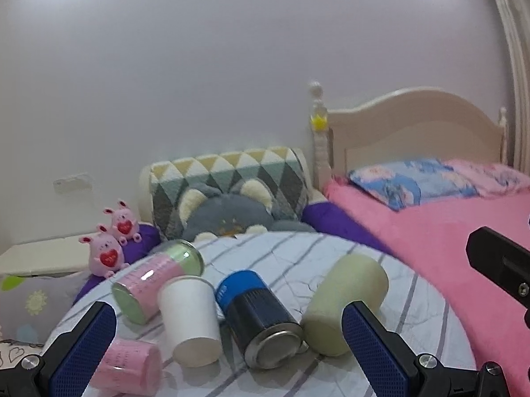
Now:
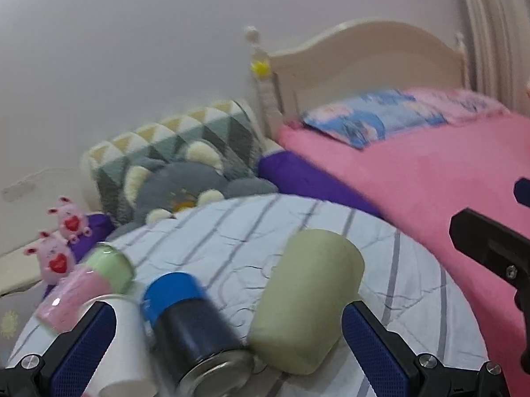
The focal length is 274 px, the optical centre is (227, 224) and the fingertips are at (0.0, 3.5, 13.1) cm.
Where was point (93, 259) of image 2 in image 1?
[172, 250]
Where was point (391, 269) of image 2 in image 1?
[407, 297]
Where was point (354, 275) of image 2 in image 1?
[380, 292]
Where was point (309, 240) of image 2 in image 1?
[353, 262]
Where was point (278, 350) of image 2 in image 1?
[324, 329]
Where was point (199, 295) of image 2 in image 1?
[266, 288]
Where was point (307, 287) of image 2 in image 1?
[350, 289]
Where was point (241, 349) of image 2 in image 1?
[298, 325]
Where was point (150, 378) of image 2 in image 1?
[220, 342]
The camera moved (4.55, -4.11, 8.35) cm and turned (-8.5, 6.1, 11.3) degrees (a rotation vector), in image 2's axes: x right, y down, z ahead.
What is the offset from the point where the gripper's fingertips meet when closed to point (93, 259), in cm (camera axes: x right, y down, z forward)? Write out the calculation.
Same point in image 1: (172, 250)
Lens distortion: too large to triangulate
Estimated depth: about 29.9 cm
Right of the camera: about -16.0 cm
Down from the camera: about 4.2 cm
From the fingertips = (right, down, depth) - fingertips = (-16.0, 4.2, 29.9) - (0.0, 3.5, 13.1) = (-16.0, 0.7, 16.8) cm
Is that point where the fingertips would close? no
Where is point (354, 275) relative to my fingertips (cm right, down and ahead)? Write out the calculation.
Same point in image 1: (380, 292)
Lens distortion: large, but it mostly cancels out here
With the camera's turn undone = (380, 292) rotated by (8.5, -6.1, -11.3) degrees = (347, 222)
Disparity in y = 222 - 275 = -53 px
Pixels from centre = 222 - 224 = -2 px
Depth = (focal length * move down - pixels from centre * move ahead) / disparity = (274 * (-4.11) - (-2) * 8.35) / (-53) = (-1126.14 - (-16.7)) / (-53) = -1109.44 / (-53) = 20.9 cm
Right of the camera: about 10.6 cm
Down from the camera: about 4.3 cm
From the fingertips = (right, down, depth) - fingertips = (10.6, 4.3, 20.9) - (0.0, 3.5, 13.1) = (10.6, 0.8, 7.8) cm
Is that point where the fingertips would close? no
